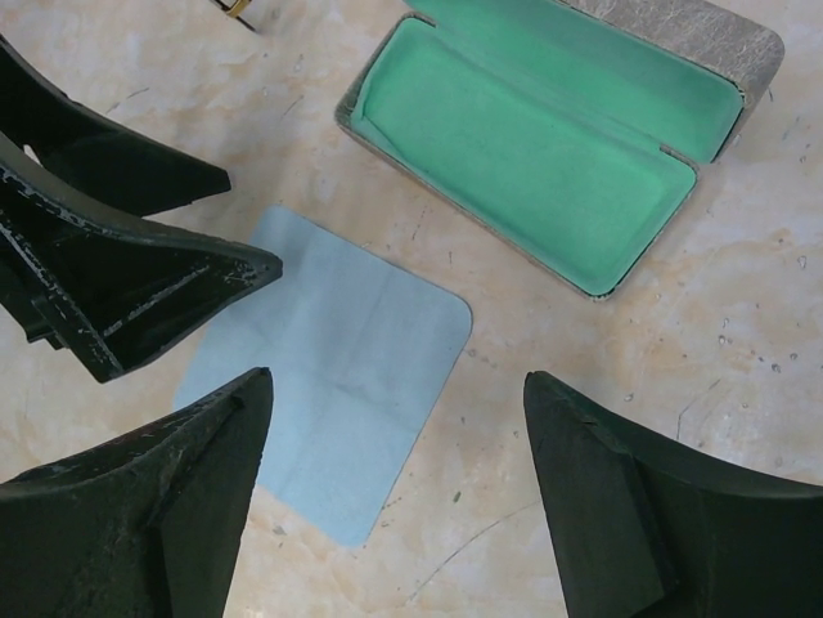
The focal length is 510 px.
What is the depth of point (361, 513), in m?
0.246
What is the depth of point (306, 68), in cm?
28.1
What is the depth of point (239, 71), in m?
0.297
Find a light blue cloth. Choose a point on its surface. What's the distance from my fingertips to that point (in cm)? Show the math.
Where the fingertips would meet: pixel (398, 382), depth: about 14.9 cm
Light blue cloth: pixel (358, 337), depth: about 25.4 cm
Forward = object depth - fingertip depth = 25.4 - 14.9 = 10.5 cm
Right of the fingertips: about -2.3 cm
Down from the fingertips: about -0.8 cm
Distance = sqrt(forward^2 + right^2 + down^2) = sqrt(10.5^2 + (-2.3)^2 + (-0.8)^2) = 10.8 cm
